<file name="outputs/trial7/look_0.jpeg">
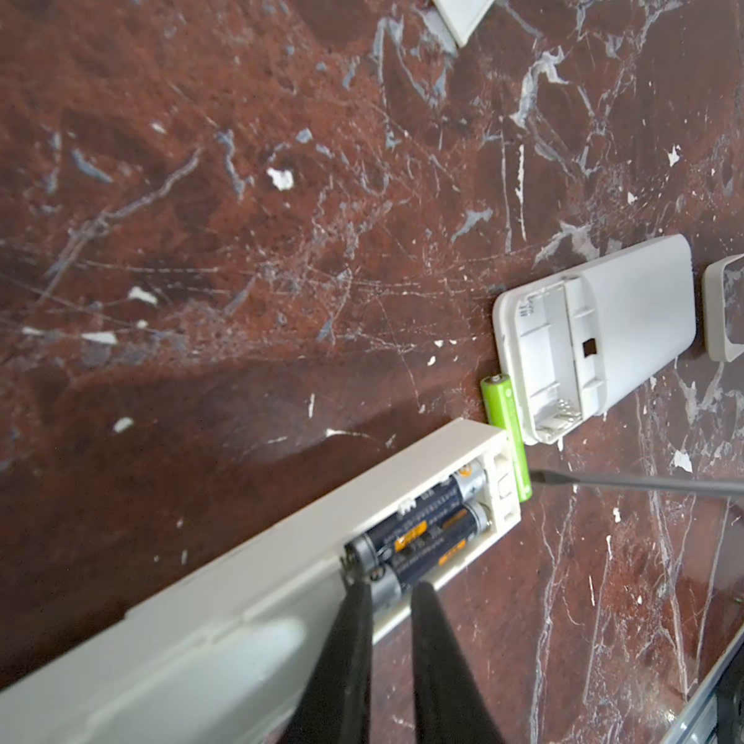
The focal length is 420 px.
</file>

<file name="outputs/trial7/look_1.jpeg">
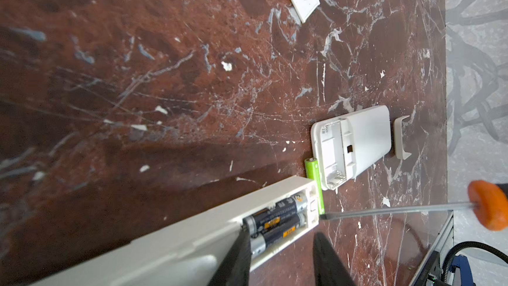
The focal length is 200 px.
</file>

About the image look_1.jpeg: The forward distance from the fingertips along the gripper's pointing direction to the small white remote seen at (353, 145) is 3.5 in.
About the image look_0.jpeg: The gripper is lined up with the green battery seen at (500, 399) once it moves 1.5 in right and 0.6 in up.
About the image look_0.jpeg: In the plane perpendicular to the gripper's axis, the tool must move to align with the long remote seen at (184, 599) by 1.7 in left and 0.3 in up.
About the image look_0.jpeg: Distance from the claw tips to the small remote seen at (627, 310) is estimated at 5.5 in.
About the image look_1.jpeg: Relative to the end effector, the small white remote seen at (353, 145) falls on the right.
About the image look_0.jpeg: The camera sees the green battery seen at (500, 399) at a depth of 5.6 in.
